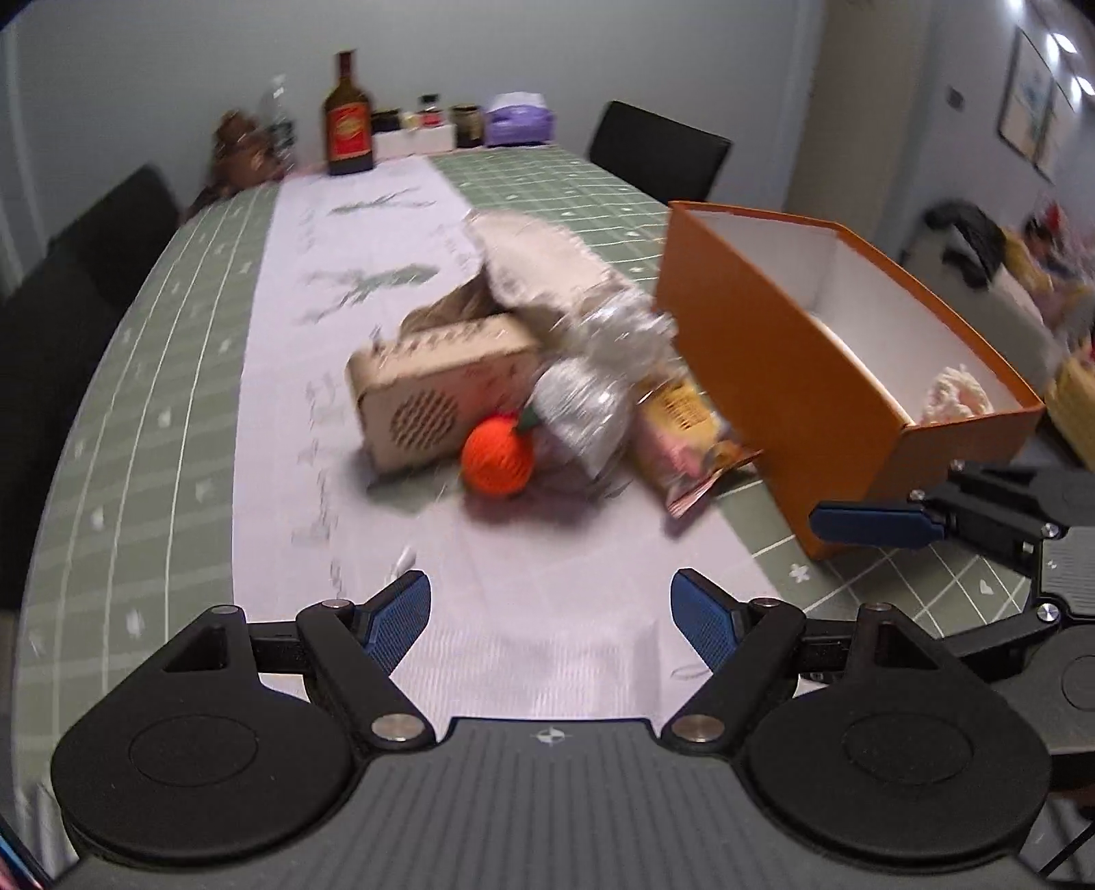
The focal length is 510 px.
Q1. If sunlight bounced off a mirror at the brown bottle at (350, 117) and landed on the beige cloth pouch, which way in the frame would the reflected light travel, right or left?
A1. Right.

Q2. If I'm looking into the lens and want the beige cloth pouch moved next to the brown bottle at (350, 117), do I move it to my left or right?
A2. Right.

Q3. Suppose a laser rangefinder on the camera measures both. Which reflection returns later, the beige cloth pouch or the purple tissue pack?
A3. The purple tissue pack.

